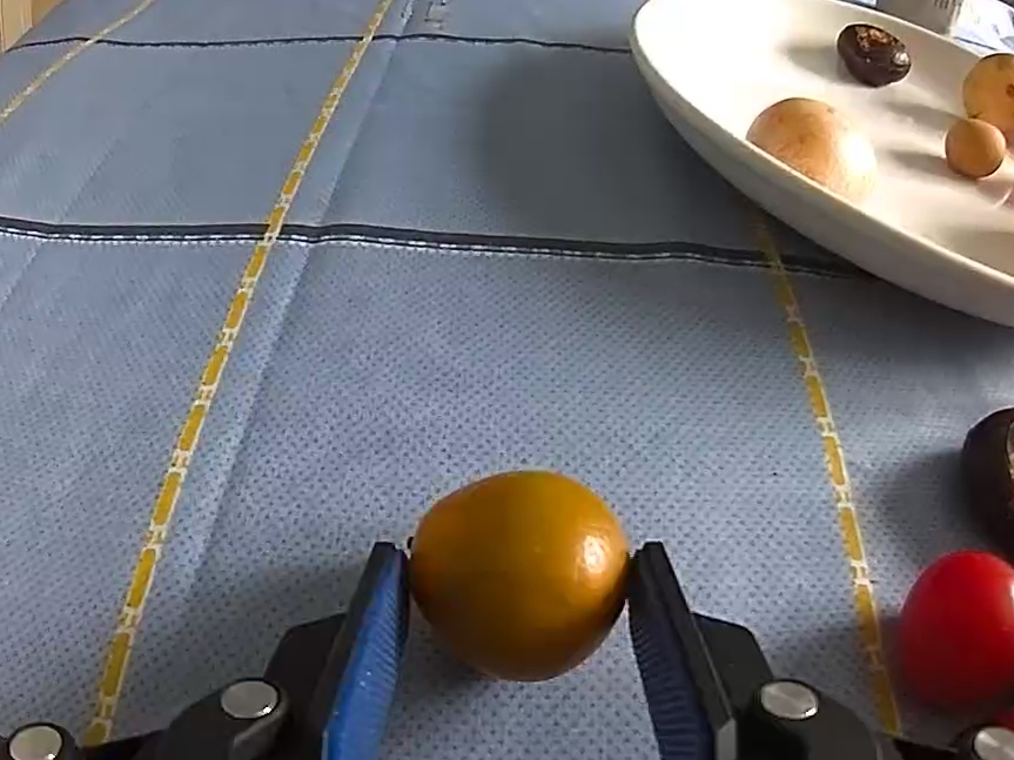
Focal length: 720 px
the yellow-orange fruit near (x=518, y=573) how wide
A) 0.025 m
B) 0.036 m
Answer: B
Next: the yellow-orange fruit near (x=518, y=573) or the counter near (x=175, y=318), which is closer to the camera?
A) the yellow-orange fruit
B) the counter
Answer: A
